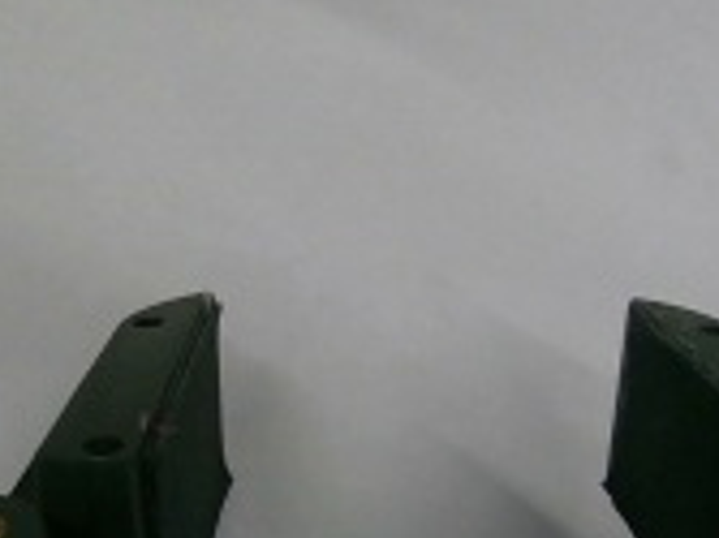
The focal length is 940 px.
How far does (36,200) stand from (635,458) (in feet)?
0.263

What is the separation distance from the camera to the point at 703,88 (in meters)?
0.172

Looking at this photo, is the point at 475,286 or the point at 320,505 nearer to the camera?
the point at 320,505

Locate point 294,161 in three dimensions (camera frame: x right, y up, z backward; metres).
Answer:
(-0.009, 0.015, -0.137)

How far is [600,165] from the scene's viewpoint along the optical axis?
6.04 inches

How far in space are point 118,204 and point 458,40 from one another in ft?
0.225

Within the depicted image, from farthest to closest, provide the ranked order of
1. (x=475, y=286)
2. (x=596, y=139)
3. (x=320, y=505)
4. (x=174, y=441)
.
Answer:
(x=596, y=139) → (x=475, y=286) → (x=320, y=505) → (x=174, y=441)

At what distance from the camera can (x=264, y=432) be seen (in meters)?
0.111

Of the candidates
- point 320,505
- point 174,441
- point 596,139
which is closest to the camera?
point 174,441

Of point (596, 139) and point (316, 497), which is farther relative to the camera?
point (596, 139)

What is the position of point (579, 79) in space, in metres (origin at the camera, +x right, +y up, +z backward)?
(0.038, 0.032, -0.164)

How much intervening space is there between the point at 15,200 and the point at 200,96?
33 millimetres

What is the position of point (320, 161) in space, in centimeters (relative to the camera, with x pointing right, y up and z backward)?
(-0.6, 1.5, -13.8)

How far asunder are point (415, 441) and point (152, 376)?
0.047m

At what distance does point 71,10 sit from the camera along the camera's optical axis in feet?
0.471

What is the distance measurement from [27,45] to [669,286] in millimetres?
101

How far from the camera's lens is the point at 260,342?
0.118 metres

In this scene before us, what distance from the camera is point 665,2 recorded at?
0.185 meters

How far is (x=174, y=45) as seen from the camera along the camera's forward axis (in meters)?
0.145

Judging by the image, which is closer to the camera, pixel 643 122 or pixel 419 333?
pixel 419 333

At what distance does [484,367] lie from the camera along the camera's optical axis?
0.408 feet

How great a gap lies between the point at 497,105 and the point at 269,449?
0.242 ft

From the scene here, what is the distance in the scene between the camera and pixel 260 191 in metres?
0.132
